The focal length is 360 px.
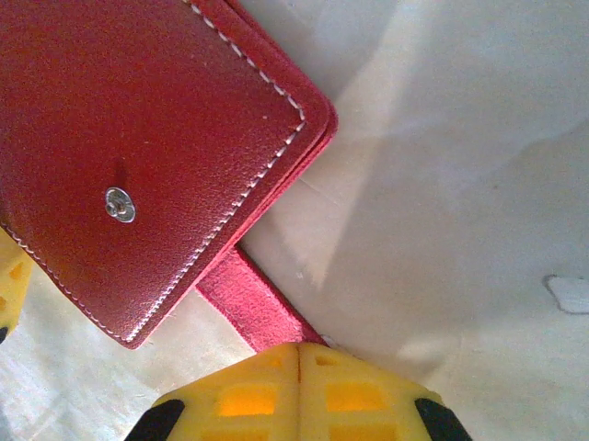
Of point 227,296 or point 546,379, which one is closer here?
point 546,379

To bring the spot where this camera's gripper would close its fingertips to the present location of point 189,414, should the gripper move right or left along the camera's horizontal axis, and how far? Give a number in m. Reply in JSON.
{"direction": "left", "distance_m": 0.018}

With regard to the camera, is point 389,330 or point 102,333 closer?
point 389,330

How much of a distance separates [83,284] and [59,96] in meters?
0.05

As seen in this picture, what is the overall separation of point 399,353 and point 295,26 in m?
0.07

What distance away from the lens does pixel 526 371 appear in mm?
69

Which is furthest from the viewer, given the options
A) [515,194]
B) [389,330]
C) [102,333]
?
[102,333]

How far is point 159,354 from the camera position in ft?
0.42

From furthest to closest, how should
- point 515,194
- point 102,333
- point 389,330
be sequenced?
1. point 102,333
2. point 389,330
3. point 515,194

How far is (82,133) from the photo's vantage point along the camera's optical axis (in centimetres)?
7.9

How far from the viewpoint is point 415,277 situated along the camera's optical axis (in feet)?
0.23

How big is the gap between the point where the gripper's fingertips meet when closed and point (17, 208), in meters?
0.09

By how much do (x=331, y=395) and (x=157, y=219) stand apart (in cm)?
5.2

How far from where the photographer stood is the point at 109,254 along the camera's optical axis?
0.09 meters

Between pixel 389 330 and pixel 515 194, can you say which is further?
pixel 389 330

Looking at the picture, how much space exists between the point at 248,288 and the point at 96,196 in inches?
1.68

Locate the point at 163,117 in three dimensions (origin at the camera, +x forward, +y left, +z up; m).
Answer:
(0.069, 0.025, 0.020)

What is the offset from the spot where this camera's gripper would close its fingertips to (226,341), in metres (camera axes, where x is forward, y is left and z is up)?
(0.014, 0.021, 0.000)

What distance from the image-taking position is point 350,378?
7.1 cm

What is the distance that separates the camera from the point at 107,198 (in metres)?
0.08

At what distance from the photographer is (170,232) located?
81 millimetres

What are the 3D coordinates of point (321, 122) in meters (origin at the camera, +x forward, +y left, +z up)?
(0.061, -0.005, 0.017)

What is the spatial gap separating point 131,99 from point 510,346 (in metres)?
0.09

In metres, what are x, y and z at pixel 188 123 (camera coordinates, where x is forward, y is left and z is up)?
(0.067, 0.020, 0.019)

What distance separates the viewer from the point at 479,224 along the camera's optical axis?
6.2cm

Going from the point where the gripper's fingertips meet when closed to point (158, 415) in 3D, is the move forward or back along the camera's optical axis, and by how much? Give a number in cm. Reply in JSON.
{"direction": "back", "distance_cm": 3.4}

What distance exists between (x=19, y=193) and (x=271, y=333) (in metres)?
0.08
